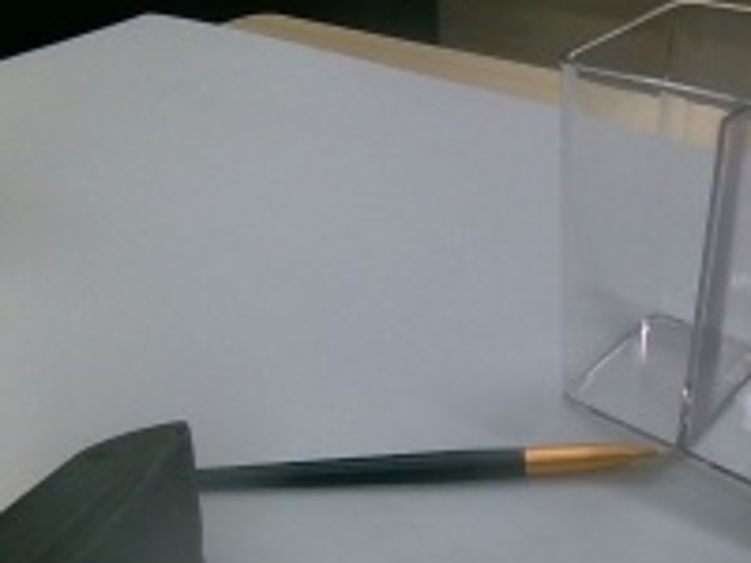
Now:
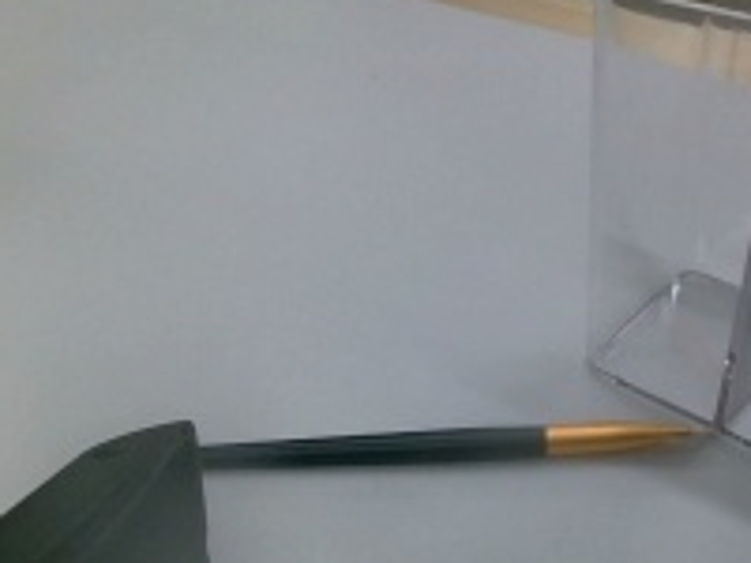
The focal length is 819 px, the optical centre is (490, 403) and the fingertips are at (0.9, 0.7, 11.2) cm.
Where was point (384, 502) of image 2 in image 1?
[374, 518]
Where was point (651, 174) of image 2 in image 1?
[617, 225]
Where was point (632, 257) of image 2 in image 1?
[602, 300]
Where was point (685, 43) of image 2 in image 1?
[646, 111]
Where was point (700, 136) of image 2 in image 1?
[657, 192]
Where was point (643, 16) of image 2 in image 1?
[607, 89]
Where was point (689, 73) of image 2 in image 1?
[650, 137]
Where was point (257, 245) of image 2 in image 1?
[257, 291]
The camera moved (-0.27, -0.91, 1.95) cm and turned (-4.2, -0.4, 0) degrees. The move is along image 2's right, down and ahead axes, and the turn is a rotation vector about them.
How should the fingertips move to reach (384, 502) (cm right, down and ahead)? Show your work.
In image 1: (374, 518)
Lens distortion: small
Corrected for the turn = (374, 518) rotated by (4.2, 0.4, 0) degrees = (381, 457)
Shift in y = 457 − 502 = -45 px
Pixels from centre = 457 − 403 = 54 px
Depth = (focal length × move down − pixels from centre × move ahead) / shift = (819 × (-0.91) − 54 × 1.95) / (-45) = (-745.29 − 105.3) / (-45) = -850.59 / (-45) = 18.9 cm
Right of the camera = (x − centre x) × depth / focal length = (384 − 490) × 18.9 / 819 = -2.4 cm
Down from the camera = (y − centre y) × depth / focal length = (502 − 403) × 18.9 / 819 = 2.3 cm
From the fingertips = (right, down, depth) − fingertips = (-2.4, 2.3, 18.9) − (0.9, 0.7, 11.2) = (-3.3, 1.6, 7.7) cm
Between the fingers? no
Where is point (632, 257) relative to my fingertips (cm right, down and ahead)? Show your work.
In image 1: (602, 300)
Lens distortion: small
Corrected for the turn = (602, 300) rotated by (4.2, 0.4, 0) degrees = (609, 238)
Shift in x = 609 − 632 = -23 px
Pixels from centre = 609 − 490 = 119 px
Depth = (focal length × move right − pixels from centre × move ahead) / shift = (819 × (-0.27) − 119 × 1.95) / (-23) = (-221.13 − 232.05) / (-23) = -453.18 / (-23) = 19.7 cm
Right of the camera = (x − centre x) × depth / focal length = (632 − 490) × 19.7 / 819 = 3.4 cm
Down from the camera = (y − centre y) × depth / focal length = (257 − 403) × 19.7 / 819 = -3.5 cm
From the fingertips = (right, down, depth) − fingertips = (3.4, -3.5, 19.7) − (0.9, 0.7, 11.2) = (2.5, -4.2, 8.5) cm
Between the fingers? no
